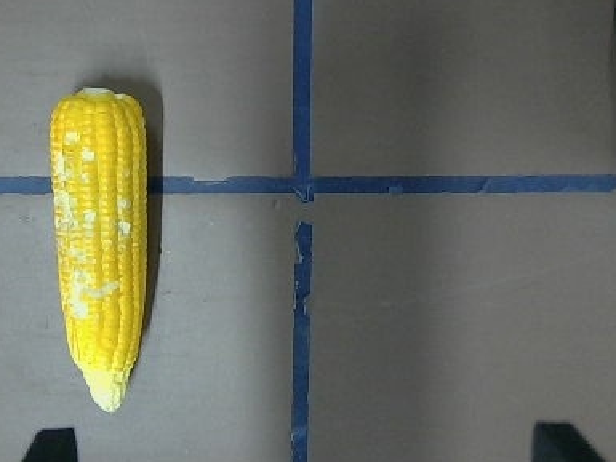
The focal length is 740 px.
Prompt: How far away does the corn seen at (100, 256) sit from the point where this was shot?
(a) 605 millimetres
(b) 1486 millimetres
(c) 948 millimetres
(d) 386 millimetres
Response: d

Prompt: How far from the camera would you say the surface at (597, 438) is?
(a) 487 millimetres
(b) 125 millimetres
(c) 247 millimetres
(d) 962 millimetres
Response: a

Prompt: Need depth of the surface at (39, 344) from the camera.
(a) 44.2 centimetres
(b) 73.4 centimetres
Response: a

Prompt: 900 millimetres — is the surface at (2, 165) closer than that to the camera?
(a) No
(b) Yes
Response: b

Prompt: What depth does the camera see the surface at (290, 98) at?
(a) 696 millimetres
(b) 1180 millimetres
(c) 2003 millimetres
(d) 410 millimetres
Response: d

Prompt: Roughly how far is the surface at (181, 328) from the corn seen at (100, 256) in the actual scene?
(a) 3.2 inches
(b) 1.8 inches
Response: a

